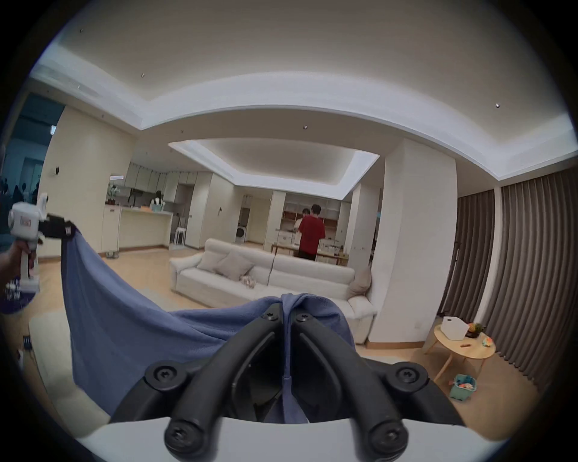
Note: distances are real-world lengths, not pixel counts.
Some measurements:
What's the distance between the spot at pixel (290, 220) and the spot at pixel (339, 225)? approx. 1.68 metres
Which lies at a shorter distance from the camera: the spot at pixel (339, 225) or the spot at pixel (173, 159)? the spot at pixel (173, 159)
Measured from the camera, is the spot at pixel (417, 155) farther than the spot at pixel (290, 220)? nope
What's the z-distance of the spot at pixel (234, 88) from the camera? approx. 1.56 metres
From the viewpoint of this shot, is the spot at pixel (219, 162) under 2 metres away? nope
Estimate how far from the lens the spot at pixel (353, 316) is. approx. 1.58 metres
Compute the norm of the vector from the spot at pixel (219, 162) to the spot at pixel (353, 316). approx. 4.85 metres
